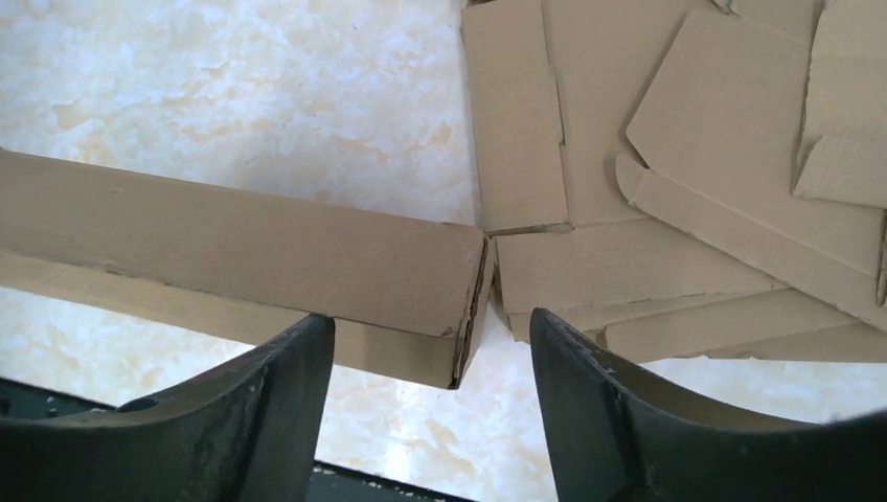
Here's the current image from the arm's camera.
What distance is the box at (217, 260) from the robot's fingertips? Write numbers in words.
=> Ninety-three millimetres
